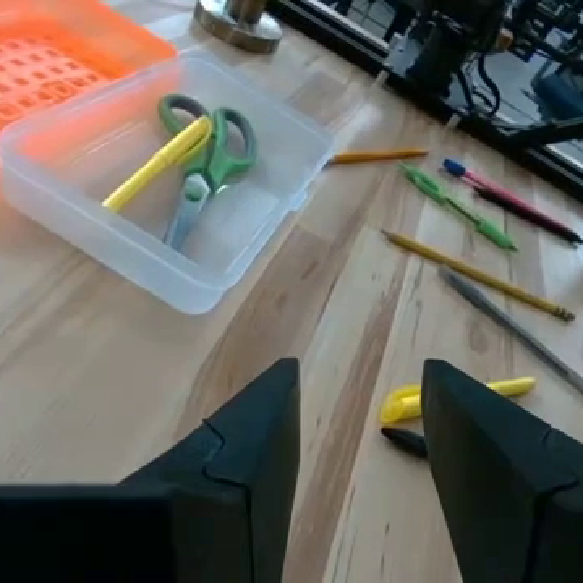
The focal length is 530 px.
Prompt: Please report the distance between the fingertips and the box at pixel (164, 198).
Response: 252 mm

